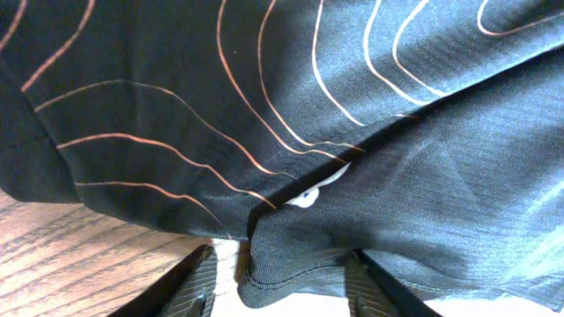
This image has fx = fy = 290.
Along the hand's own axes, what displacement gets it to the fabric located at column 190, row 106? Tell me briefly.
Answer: Should be 2.2 cm to the left, 5.3 cm up and 0.2 cm back.
